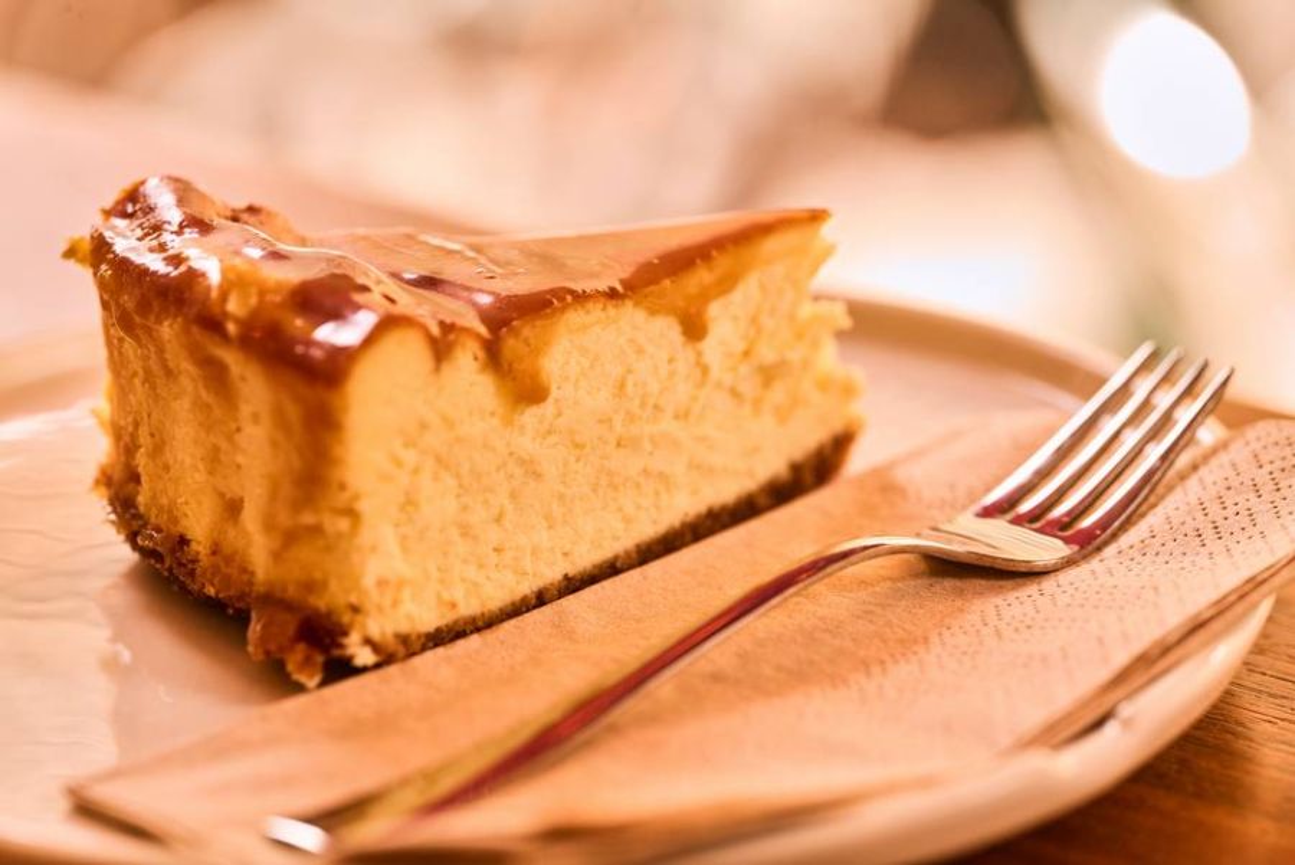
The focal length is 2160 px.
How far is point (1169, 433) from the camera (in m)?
0.349
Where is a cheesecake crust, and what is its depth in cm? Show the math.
Location: (330, 635)
Endpoints: (174, 583), (842, 462)
Size in pixels = √((842 - 174)² + (583 - 462)²) = 679 px
True size ≈ 10.2 cm
Distance from the camera = focal length · true size / size in pixels = 2160 · 10.2 / 679 = 32.4 cm
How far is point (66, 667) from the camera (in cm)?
30.4
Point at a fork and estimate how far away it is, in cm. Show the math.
Location: (983, 537)
Endpoints: (271, 839), (1228, 379)
Size in pixels = √((1228 - 271)² + (839 - 379)²) = 1062 px
True size ≈ 16.3 cm
Distance from the camera = focal length · true size / size in pixels = 2160 · 16.3 / 1062 = 33.2 cm
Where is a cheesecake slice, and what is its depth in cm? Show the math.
Location: (448, 408)
Endpoints: (108, 431), (851, 385)
Size in pixels = √((851 - 108)² + (431 - 385)²) = 744 px
True size ≈ 11.2 cm
Distance from the camera = focal length · true size / size in pixels = 2160 · 11.2 / 744 = 32.5 cm
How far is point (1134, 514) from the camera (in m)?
0.334
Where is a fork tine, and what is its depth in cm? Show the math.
Location: (1151, 467)
Endpoints: (1081, 546), (1230, 367)
Size in pixels = √((1230 - 1081)² + (546 - 367)²) = 233 px
True size ≈ 3.7 cm
Distance from the camera = focal length · true size / size in pixels = 2160 · 3.7 / 233 = 34.3 cm
